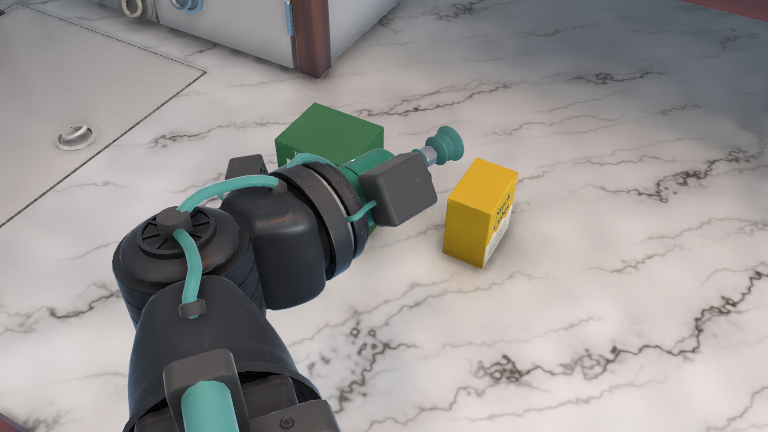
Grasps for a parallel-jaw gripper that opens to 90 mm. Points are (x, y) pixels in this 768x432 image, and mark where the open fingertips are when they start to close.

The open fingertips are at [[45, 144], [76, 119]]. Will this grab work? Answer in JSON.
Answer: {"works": false, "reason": "slips"}

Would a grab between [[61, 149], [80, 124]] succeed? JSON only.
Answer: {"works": true}

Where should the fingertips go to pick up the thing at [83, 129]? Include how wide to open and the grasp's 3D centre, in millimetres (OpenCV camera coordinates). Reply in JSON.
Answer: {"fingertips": [[59, 151], [87, 122]], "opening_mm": 51, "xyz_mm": [-328, -84, 731]}

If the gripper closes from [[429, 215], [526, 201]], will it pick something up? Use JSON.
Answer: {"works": true}

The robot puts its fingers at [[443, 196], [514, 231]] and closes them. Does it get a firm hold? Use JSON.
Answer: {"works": true}

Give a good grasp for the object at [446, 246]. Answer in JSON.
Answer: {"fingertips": [[434, 194], [527, 228]]}

